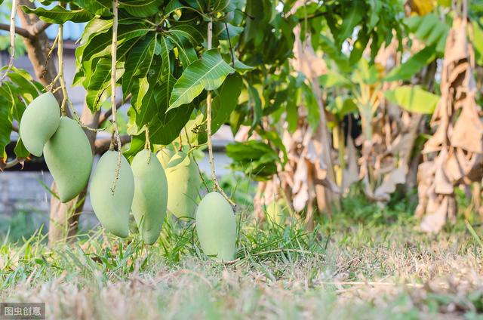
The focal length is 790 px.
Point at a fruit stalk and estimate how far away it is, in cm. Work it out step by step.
Pixel: (209, 125)
Endpoints: (210, 20), (230, 204)
Size in pixels = √((230 − 210)² + (204 − 20)²) = 185 px
True size ≈ 27.6 cm
Distance = focal length × true size ÷ size in pixels = 790 × 27.6 ÷ 185 = 117.9 cm
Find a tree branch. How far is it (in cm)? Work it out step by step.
Pixel: (107, 142)
Endpoints: (94, 148), (130, 137)
Size in pixels = √((130 − 94)² + (148 − 137)²) = 38 px
True size ≈ 9.1 cm
Distance = focal length × true size ÷ size in pixels = 790 × 9.1 ÷ 38 = 189.2 cm
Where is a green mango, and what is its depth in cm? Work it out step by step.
Pixel: (149, 195)
Endpoints: (146, 149), (152, 244)
Size in pixels = √((152 − 146)² + (244 − 149)²) = 95 px
True size ≈ 13.6 cm
Distance = focal length × true size ÷ size in pixels = 790 × 13.6 ÷ 95 = 113.1 cm
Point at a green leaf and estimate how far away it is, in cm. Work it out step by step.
Pixel: (59, 14)
Endpoints: (23, 11), (93, 17)
Size in pixels = √((93 − 23)² + (17 − 11)²) = 70 px
True size ≈ 10.3 cm
Distance = focal length × true size ÷ size in pixels = 790 × 10.3 ÷ 70 = 116.2 cm
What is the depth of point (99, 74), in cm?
123.0
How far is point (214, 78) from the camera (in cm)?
118.7
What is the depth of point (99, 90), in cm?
124.1
